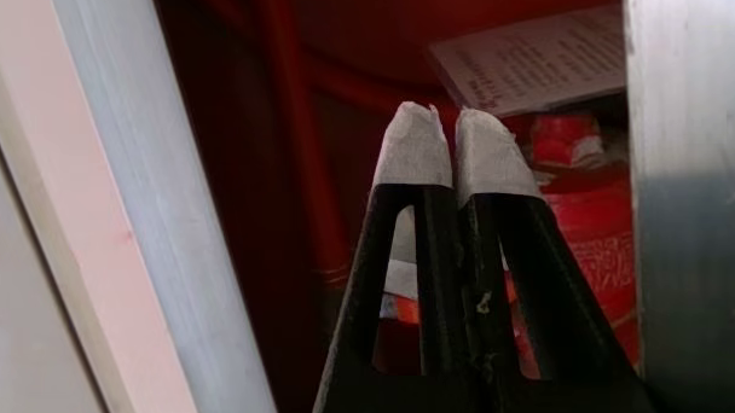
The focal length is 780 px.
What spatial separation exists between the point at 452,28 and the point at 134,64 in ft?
0.83

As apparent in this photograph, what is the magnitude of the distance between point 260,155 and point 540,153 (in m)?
0.17

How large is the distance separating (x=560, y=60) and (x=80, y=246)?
353 millimetres

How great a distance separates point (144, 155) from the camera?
0.34 m

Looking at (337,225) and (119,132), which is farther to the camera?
(337,225)

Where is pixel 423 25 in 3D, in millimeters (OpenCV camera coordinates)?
(36, -120, 511)

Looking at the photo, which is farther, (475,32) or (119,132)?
(475,32)

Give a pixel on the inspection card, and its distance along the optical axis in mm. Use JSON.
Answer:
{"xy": [536, 60], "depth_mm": 436}

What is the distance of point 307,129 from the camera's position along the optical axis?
0.45m

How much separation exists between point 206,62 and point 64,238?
0.657ft

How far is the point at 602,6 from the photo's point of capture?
0.50m

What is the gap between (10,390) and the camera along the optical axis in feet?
2.08

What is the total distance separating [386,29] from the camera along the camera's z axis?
0.51 m

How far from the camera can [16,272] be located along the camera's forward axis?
59.2cm

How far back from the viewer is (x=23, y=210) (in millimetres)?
575

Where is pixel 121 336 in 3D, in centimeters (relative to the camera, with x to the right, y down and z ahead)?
(-18.4, 9.5, 59.9)

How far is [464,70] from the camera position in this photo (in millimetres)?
442
